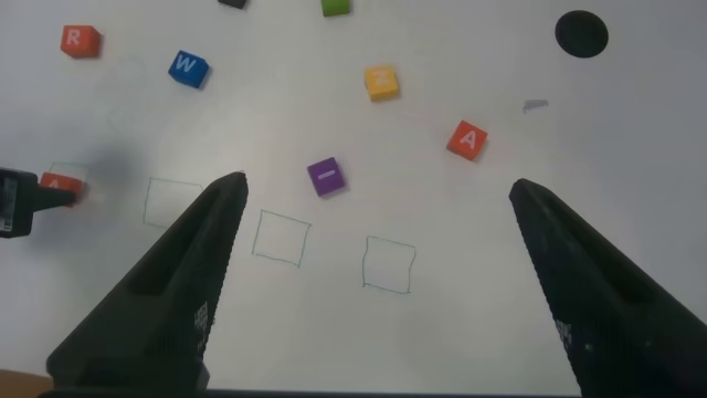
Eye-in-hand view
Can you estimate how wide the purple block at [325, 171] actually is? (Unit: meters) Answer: That'd be about 0.029 m.
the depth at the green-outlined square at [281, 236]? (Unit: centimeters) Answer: Its depth is about 36.4 cm.
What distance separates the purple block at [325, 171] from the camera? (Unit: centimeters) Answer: Looks like 35.8 cm.
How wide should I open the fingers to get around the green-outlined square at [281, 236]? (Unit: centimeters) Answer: About 5.2 cm, judging by the image.
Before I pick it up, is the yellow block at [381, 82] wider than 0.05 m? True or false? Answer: false
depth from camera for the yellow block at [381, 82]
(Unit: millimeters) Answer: It's roughly 374 mm from the lens.
